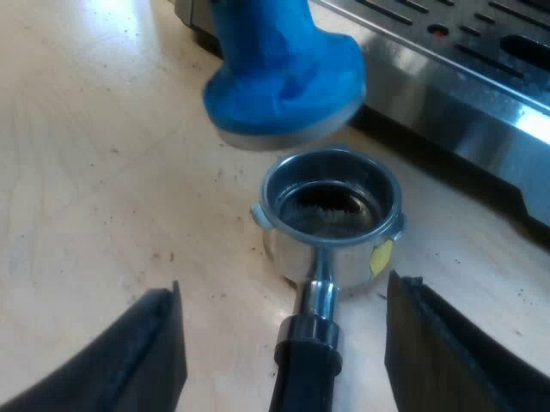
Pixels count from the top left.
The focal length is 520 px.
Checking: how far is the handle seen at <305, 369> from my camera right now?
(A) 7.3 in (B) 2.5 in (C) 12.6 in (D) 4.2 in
A
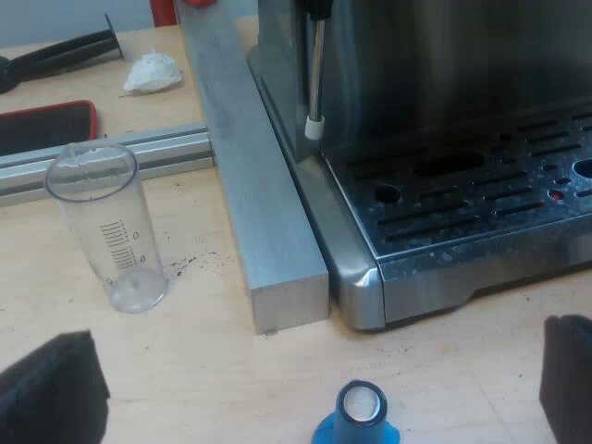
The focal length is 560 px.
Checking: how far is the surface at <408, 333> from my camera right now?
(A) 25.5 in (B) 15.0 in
B
